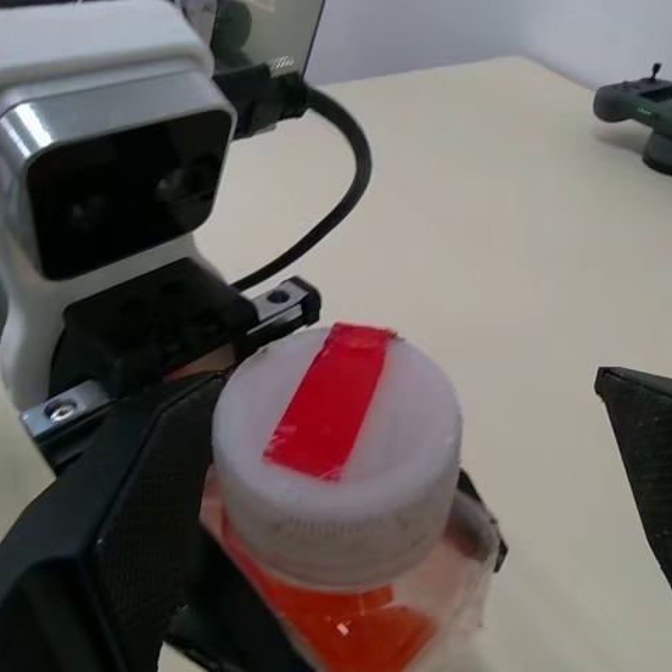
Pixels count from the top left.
Find the true width of the red-and-white cap at x=336, y=420. Tell me briefly. 1.6 inches, roughly.
